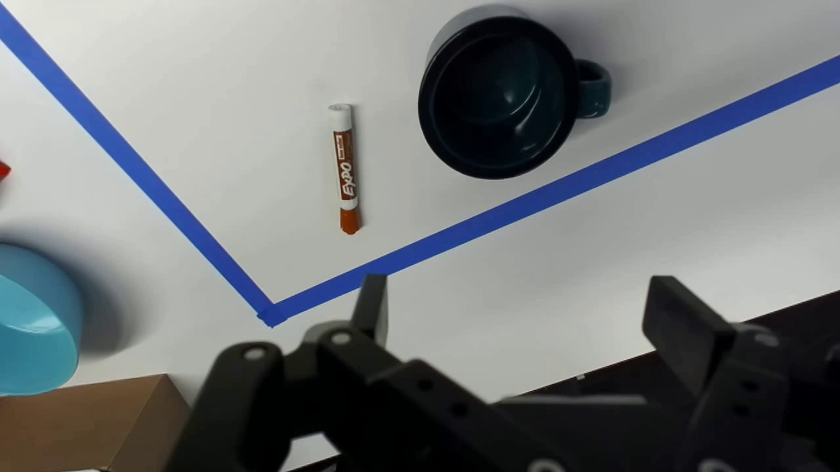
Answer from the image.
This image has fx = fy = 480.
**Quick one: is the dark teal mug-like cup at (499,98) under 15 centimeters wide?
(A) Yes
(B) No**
(A) Yes

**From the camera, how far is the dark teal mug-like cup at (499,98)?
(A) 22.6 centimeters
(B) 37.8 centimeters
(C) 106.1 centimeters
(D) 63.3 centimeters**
(B) 37.8 centimeters

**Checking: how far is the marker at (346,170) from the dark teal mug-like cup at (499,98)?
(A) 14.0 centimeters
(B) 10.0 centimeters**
(A) 14.0 centimeters

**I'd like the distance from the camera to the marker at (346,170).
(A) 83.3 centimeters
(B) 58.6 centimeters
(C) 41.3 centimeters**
(C) 41.3 centimeters

